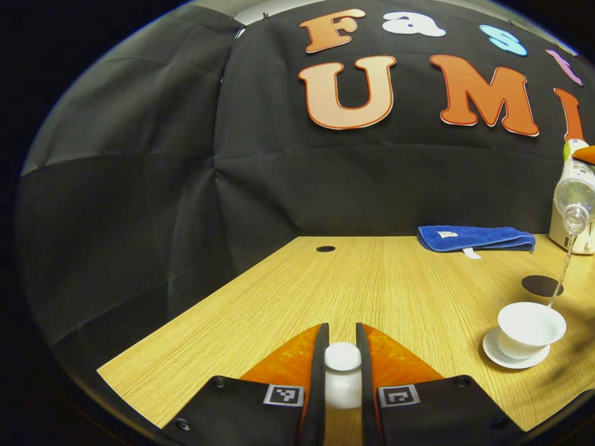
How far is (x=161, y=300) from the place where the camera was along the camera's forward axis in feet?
1.637

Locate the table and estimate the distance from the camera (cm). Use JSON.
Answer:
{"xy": [381, 285], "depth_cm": 37.2}

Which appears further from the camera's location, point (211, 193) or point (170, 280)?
point (211, 193)

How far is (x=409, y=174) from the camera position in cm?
57.8

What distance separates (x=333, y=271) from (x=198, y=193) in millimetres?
501

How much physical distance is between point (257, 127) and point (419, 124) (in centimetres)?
51.9

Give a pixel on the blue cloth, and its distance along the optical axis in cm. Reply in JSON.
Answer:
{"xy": [475, 238], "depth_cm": 46.6}

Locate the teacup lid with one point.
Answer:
(342, 374)

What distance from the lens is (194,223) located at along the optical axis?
642 millimetres

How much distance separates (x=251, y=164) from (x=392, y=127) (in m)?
0.470

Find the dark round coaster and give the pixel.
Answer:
[541, 285]

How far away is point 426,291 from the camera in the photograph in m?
0.318

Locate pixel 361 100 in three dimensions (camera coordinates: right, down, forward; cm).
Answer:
(17.5, -43.3, 55.8)

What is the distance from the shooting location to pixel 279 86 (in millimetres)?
618

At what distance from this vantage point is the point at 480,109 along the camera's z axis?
15.97 inches

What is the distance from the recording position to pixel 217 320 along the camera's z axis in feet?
0.963

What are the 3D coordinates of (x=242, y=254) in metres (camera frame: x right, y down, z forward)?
(-0.211, 0.130, 0.808)

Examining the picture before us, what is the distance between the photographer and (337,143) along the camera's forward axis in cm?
62.1

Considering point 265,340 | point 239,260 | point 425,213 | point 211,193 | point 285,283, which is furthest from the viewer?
point 239,260

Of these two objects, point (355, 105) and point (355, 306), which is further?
point (355, 105)

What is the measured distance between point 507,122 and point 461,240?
478mm
